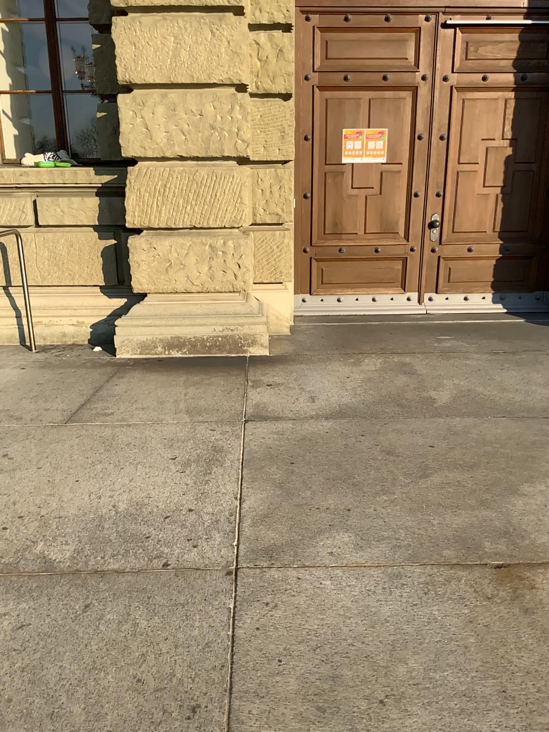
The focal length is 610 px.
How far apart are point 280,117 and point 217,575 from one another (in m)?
3.80

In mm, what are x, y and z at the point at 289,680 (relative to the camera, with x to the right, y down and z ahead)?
(43, 896, 1684)

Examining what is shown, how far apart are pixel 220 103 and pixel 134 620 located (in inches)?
146

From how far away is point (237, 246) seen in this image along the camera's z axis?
4750 mm

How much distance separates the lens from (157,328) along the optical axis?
4.73m

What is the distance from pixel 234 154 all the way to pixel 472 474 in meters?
2.94

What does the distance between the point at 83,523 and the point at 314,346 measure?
2.77 m

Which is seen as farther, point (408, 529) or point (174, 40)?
point (174, 40)

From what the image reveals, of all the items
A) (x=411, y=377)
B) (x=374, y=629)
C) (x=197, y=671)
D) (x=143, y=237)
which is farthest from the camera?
(x=143, y=237)

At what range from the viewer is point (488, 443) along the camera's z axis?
315 cm

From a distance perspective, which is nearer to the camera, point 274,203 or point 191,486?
point 191,486

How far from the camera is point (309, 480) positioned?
2809mm

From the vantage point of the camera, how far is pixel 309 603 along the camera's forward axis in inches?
78.1

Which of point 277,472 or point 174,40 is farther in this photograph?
point 174,40

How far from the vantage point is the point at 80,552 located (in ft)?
7.46

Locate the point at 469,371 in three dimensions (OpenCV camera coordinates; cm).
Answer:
(137, 10, 424)

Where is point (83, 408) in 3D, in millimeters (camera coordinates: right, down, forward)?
(-1154, 309, 3672)

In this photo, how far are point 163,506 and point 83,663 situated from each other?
88cm

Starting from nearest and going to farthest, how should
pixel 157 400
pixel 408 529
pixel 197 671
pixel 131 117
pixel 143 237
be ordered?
pixel 197 671 → pixel 408 529 → pixel 157 400 → pixel 131 117 → pixel 143 237

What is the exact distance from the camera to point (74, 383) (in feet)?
13.6

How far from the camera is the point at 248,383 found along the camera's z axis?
13.5 feet

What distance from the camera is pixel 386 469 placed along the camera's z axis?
2906mm

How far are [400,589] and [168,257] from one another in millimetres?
3394
